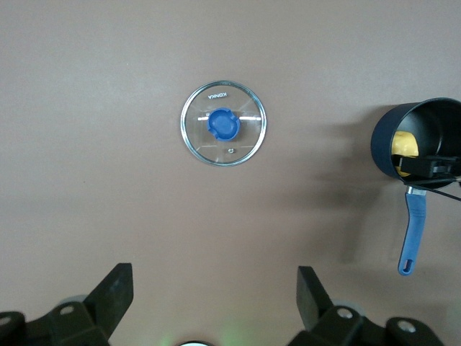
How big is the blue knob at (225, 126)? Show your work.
True span ~ 6.1 cm
Edges: (212, 112), (234, 136)
Span in pixels = sqrt((234 - 212)**2 + (136 - 112)**2) = 33 px
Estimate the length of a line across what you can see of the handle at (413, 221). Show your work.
True span ~ 17.1 cm
Edges: (408, 274), (417, 189)
Span in pixels = sqrt((417 - 408)**2 + (274 - 189)**2) = 85 px
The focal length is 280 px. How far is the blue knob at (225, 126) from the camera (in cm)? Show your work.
Depth = focal length * true span / span in pixels = 280 * 6.1 / 33 = 51.8 cm
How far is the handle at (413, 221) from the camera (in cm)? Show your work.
Depth = focal length * true span / span in pixels = 280 * 17.1 / 85 = 56.3 cm
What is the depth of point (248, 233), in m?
0.625
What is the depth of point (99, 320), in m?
0.116
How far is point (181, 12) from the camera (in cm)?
53.0
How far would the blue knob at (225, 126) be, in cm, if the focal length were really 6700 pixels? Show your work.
Depth = focal length * true span / span in pixels = 6700 * 6.1 / 33 = 1238.5 cm
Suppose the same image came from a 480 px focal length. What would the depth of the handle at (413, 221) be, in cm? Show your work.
Depth = focal length * true span / span in pixels = 480 * 17.1 / 85 = 96.6 cm
